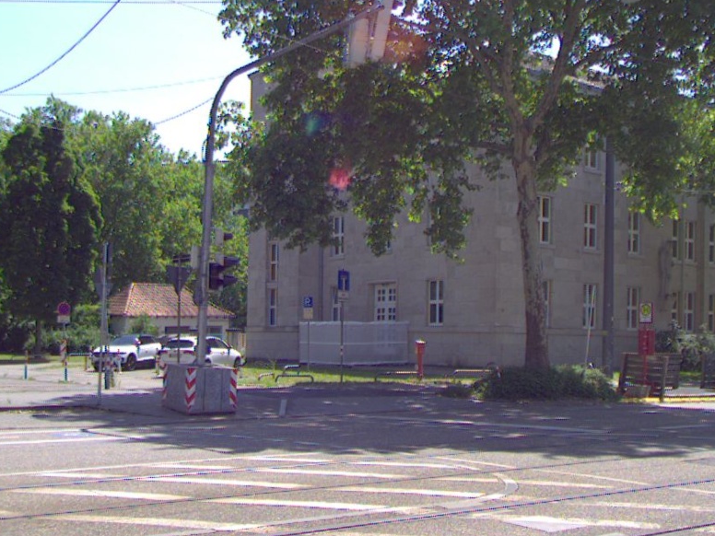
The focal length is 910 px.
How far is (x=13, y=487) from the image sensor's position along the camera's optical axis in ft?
26.7

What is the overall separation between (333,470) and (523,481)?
6.64 ft

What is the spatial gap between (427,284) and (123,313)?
29082 millimetres

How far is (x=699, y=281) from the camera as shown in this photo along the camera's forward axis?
48.1 metres

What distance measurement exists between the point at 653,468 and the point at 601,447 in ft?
6.59

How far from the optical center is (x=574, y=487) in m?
9.14

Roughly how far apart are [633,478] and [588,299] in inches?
1331

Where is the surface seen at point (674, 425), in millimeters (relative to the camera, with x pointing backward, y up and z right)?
(-16048, -2628, 5470)

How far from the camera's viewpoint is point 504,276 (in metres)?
38.9

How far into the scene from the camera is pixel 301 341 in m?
42.0

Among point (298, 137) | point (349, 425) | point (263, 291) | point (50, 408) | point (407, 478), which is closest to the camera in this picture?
point (407, 478)

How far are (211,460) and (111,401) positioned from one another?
851 centimetres

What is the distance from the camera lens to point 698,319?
158 ft

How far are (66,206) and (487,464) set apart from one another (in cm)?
4493

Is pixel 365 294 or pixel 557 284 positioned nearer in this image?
pixel 557 284

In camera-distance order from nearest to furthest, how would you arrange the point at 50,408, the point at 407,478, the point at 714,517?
the point at 714,517
the point at 407,478
the point at 50,408

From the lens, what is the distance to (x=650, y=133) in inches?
1025

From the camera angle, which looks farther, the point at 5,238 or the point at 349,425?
the point at 5,238

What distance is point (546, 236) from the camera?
40.7m

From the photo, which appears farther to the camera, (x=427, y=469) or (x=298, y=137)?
(x=298, y=137)

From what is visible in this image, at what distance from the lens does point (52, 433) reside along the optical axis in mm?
13510

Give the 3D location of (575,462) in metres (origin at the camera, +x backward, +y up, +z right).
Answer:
(-10.90, -2.23, 2.57)

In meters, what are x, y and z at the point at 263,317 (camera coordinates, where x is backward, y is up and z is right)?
(-49.11, -2.62, -5.15)
